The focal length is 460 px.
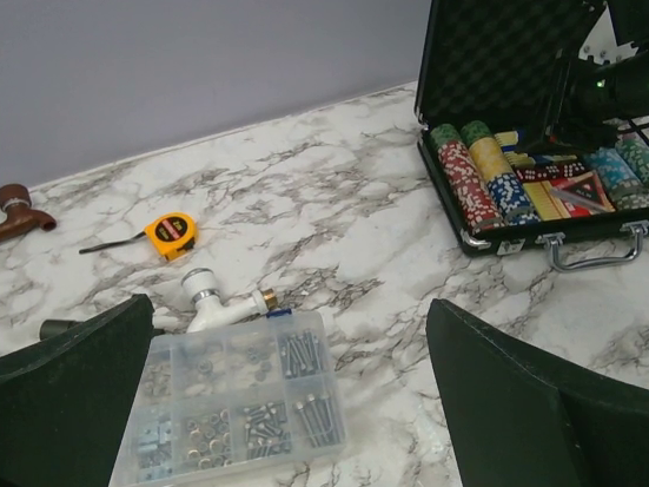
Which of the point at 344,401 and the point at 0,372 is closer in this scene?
the point at 0,372

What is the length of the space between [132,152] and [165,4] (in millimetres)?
219

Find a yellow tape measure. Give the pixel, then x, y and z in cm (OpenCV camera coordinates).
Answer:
(172,234), at (-18.6, -1.1, 55.8)

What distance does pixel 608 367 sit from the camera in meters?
0.473

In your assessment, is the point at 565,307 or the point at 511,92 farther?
the point at 511,92

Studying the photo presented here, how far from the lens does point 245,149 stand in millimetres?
677

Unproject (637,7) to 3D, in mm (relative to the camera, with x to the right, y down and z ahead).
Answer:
(254, -191, 384)

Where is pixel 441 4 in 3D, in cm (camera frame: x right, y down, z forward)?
(13.2, -27.1, 53.0)

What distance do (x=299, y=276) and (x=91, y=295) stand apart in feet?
0.804

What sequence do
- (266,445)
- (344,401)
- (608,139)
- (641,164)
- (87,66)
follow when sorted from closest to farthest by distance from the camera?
(266,445)
(344,401)
(608,139)
(87,66)
(641,164)

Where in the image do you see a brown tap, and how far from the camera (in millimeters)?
(11, 212), 573 millimeters

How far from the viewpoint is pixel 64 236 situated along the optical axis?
1.903 feet

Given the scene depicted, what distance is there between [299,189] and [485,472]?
54.3cm

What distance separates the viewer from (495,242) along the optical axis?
52.8cm

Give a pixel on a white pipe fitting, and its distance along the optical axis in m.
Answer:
[214, 302], 0.494 m

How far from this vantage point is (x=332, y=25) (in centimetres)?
64.4

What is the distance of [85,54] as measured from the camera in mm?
540

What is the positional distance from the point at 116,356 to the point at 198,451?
0.337 m

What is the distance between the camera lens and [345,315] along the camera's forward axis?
0.510m

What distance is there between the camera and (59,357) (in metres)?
0.094
